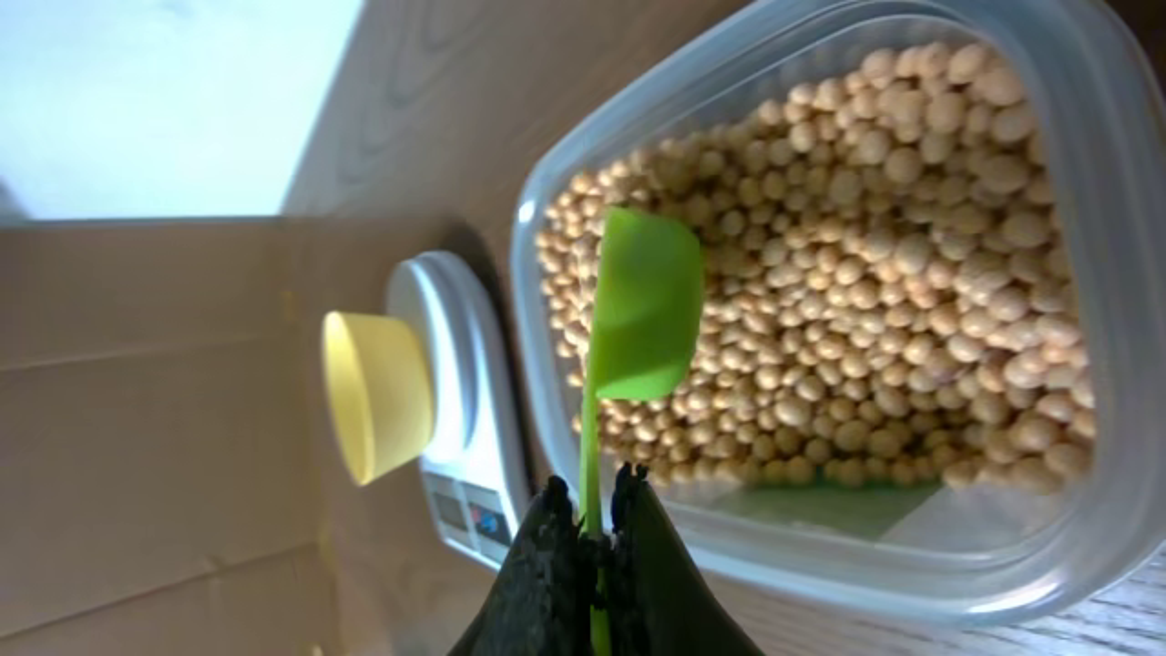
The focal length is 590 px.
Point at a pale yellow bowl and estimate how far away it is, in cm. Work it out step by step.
Position in the image: (374, 356)
Edge pixels: (367, 315), (392, 468)
Apparent span = sqrt((392 - 367)^2 + (468 - 315)^2) = 155 px
True span ≈ 9.9 cm
Depth = focal length * true span / apparent span = 590 * 9.9 / 155 = 37.7 cm
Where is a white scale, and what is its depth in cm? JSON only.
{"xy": [434, 297], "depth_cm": 36.4}
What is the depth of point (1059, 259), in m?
0.097
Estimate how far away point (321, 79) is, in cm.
65.8
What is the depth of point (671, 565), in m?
0.066
